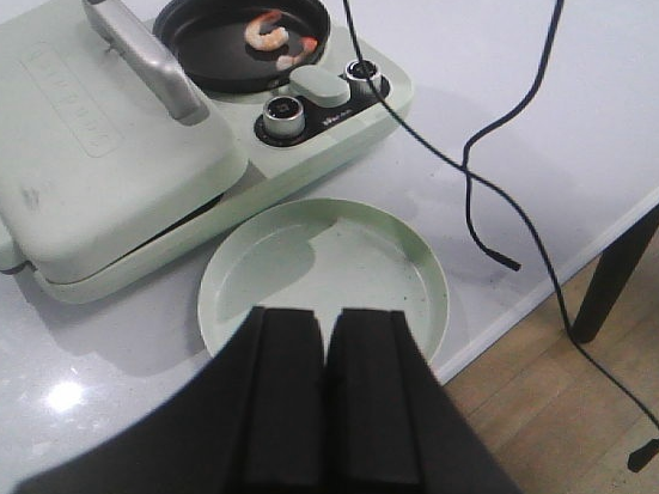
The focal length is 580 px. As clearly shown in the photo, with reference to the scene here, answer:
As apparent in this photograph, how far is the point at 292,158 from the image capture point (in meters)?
0.470

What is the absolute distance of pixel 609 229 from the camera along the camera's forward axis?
0.500m

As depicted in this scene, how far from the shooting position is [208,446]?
0.074 m

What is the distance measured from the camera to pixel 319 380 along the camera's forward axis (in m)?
0.092

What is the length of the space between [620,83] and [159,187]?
487 mm

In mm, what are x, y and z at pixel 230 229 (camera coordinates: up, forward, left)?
(15, 488, 83)

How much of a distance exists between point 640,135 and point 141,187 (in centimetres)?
46.2

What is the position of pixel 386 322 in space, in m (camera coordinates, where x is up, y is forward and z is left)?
(-0.014, 0.108, -0.010)

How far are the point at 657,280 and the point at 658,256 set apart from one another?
71 millimetres

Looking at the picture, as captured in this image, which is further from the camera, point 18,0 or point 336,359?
point 18,0

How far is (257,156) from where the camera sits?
0.471 m

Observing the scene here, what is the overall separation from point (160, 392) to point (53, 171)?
0.561 feet

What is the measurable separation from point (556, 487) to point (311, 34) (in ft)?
3.180

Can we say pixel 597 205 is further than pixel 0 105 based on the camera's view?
Yes

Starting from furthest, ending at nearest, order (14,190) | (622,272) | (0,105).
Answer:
(622,272) > (0,105) > (14,190)

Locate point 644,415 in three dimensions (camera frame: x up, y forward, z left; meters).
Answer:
(-0.337, 1.208, -0.632)

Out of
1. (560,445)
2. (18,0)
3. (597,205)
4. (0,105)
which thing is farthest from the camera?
(560,445)

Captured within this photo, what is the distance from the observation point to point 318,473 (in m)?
0.075

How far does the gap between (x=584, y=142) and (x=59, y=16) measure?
487 mm

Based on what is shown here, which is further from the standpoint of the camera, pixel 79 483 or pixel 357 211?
pixel 357 211

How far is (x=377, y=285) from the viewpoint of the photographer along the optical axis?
463mm

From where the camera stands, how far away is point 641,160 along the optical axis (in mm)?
544

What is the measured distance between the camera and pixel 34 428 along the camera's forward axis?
0.405m
